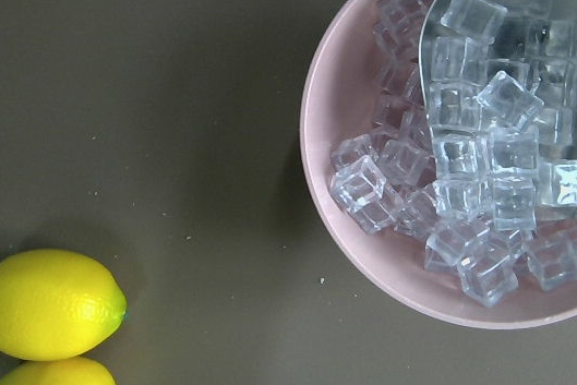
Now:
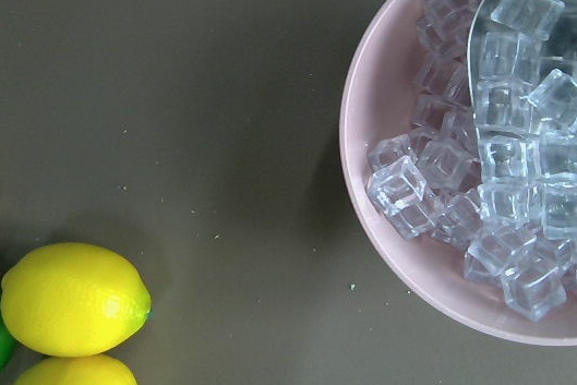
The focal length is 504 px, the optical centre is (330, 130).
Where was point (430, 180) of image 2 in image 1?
[390, 177]
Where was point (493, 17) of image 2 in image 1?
[443, 22]
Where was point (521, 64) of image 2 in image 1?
[470, 67]
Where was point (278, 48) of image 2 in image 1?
[243, 53]
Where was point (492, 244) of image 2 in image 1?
[448, 236]
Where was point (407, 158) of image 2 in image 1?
[367, 157]
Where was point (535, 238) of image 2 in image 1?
[487, 229]
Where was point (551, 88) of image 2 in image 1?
[497, 89]
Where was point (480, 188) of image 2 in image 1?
[435, 184]
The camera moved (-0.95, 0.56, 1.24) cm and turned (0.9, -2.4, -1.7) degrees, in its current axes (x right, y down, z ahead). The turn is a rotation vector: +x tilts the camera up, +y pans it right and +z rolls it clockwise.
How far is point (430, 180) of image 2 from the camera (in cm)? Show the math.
Match in image 1: (390, 177)
Lens distortion: small
Corrected for the turn = (390, 177) rotated by (-0.9, 2.4, 1.7) degrees = (410, 187)
Shift in x = 410 - 430 = -20 px
Pixels from centre = 410 - 330 = 80 px
Depth = (focal length * move right - pixels from centre * move ahead) / shift = (504 * (-0.95) - 80 * 1.24) / (-20) = (-478.8 - 99.2) / (-20) = -578 / (-20) = 28.9 cm
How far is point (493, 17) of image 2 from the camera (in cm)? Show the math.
Match in image 1: (443, 22)
Lens distortion: small
Corrected for the turn = (443, 22) rotated by (-0.9, 2.4, 1.7) degrees = (468, 33)
Shift in x = 468 - 493 = -25 px
Pixels from centre = 468 - 330 = 138 px
Depth = (focal length * move right - pixels from centre * move ahead) / shift = (504 * (-0.95) - 138 * 1.24) / (-25) = (-478.8 - 171.12) / (-25) = -649.92 / (-25) = 26.0 cm
